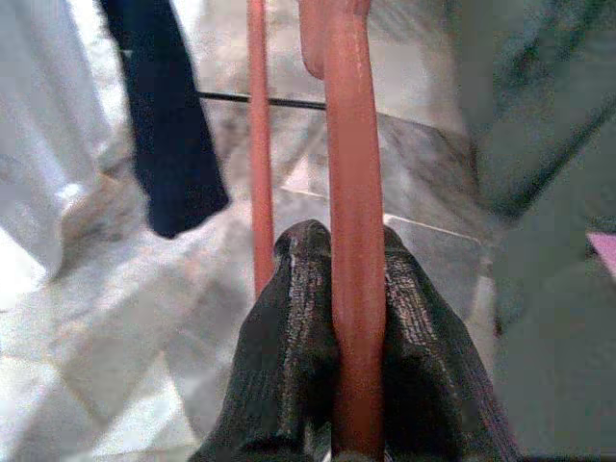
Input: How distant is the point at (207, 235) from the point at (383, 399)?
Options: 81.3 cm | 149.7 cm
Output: 81.3 cm
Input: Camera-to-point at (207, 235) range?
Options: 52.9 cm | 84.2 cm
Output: 84.2 cm
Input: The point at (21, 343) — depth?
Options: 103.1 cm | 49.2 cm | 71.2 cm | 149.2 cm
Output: 71.2 cm
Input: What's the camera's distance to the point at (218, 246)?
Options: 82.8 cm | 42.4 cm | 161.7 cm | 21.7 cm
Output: 82.8 cm
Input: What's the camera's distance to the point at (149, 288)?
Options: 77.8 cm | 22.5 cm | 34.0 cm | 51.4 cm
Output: 77.8 cm
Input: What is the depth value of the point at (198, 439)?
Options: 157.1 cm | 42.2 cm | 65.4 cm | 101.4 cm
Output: 65.4 cm
